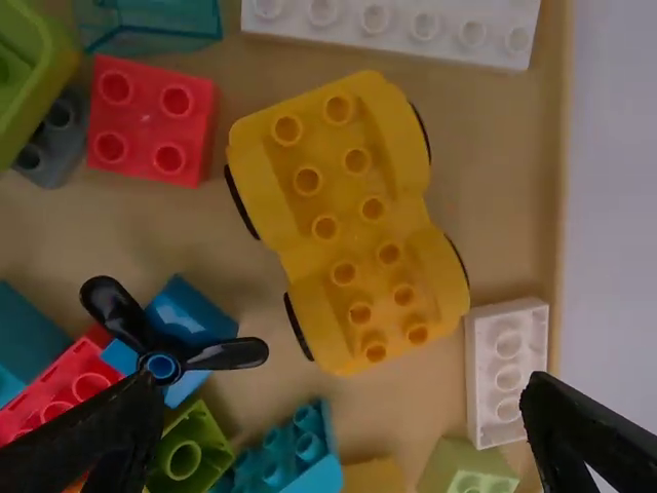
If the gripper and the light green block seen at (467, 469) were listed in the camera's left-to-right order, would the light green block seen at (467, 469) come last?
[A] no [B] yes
[B] yes

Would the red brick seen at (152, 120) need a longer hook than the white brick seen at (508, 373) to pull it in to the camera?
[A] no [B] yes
[A] no

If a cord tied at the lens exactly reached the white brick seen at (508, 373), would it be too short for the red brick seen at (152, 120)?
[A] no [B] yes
[A] no

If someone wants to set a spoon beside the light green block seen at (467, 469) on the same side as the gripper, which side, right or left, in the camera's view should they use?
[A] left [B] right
[A] left

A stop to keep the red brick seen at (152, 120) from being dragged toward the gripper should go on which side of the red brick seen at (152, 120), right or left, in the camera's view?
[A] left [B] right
[B] right

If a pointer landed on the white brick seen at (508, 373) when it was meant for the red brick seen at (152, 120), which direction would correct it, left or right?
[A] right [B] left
[B] left

